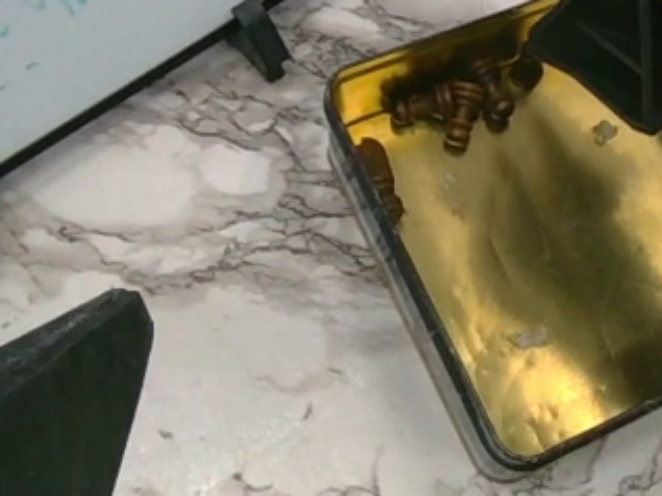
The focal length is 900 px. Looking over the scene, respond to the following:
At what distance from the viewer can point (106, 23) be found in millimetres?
379

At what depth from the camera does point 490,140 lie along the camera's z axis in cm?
40.5

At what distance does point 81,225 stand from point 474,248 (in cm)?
16.8

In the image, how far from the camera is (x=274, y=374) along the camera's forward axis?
374mm

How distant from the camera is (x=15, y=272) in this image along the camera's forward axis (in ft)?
1.292

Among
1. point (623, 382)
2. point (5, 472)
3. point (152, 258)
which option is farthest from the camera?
point (152, 258)

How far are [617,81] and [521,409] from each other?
13.7 cm

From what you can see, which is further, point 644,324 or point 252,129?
point 252,129

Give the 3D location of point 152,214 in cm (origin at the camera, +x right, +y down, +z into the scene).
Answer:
(-7.5, -1.5, 40.1)

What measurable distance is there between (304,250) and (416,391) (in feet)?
0.253

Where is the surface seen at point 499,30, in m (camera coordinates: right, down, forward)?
(0.074, -0.095, 0.381)

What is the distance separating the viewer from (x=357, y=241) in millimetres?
392

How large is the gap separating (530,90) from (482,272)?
0.094m

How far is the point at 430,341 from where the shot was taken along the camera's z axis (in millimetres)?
364

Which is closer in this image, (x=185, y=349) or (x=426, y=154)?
(x=185, y=349)

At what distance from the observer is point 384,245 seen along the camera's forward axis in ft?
1.142

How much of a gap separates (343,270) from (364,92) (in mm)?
78

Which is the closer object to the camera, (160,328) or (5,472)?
(5,472)

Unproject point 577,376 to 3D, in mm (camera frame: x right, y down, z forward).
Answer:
(103, 53, 365)

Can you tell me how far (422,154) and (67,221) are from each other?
0.155 meters

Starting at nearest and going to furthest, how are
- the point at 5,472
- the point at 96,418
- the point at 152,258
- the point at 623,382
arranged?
the point at 5,472 < the point at 96,418 < the point at 623,382 < the point at 152,258

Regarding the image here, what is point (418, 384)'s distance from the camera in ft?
1.214

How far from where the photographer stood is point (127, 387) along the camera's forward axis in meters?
0.147
